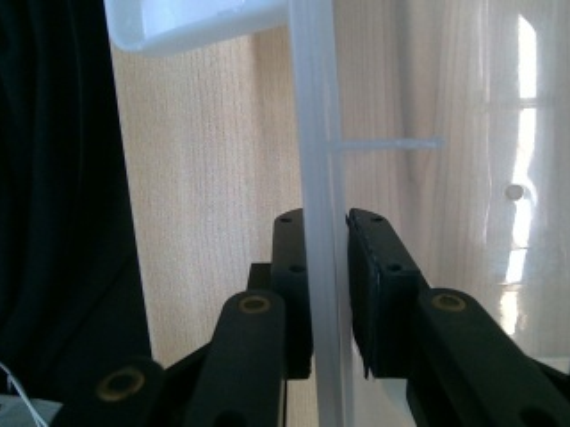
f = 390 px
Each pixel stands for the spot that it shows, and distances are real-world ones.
Quick check: how far is pixel column 52, row 145 from pixel column 11, row 40?
Answer:
46 millimeters
Camera-wise, pixel column 529, row 171 or pixel column 63, row 139, which is closer?
Answer:
pixel column 529, row 171
Pixel column 407, row 285 — depth?
Answer:
68 millimeters
